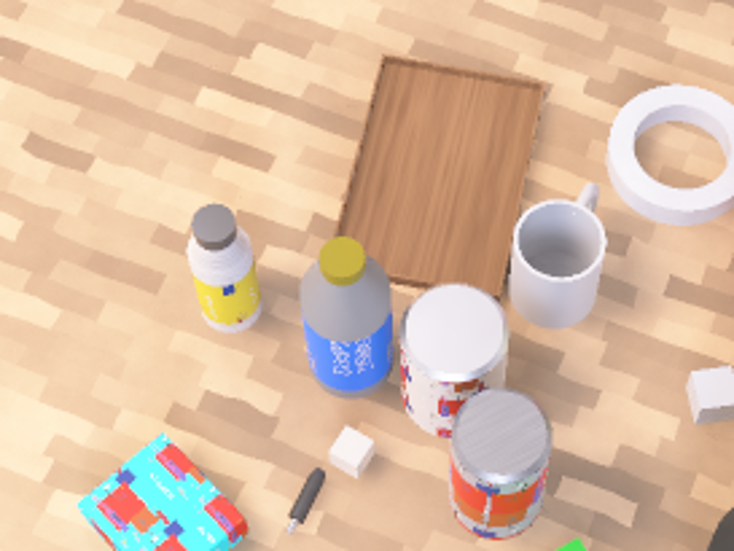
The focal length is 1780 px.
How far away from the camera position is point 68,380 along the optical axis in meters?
1.311

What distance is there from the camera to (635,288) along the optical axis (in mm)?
1330

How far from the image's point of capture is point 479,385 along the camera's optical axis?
120.1cm

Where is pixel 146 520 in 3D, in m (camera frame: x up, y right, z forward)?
(-0.166, -0.150, 1.230)

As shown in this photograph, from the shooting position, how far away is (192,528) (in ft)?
4.023

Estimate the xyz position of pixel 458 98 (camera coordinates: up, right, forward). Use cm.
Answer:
(14.1, 7.2, 140.7)

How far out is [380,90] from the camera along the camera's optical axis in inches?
55.60

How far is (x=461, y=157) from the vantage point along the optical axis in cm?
138.2

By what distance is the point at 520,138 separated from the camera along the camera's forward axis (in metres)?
1.388

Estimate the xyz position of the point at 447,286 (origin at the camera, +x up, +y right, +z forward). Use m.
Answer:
(-0.007, 0.055, 1.213)

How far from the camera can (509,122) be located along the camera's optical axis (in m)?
1.395

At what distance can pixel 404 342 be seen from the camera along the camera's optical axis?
3.928ft
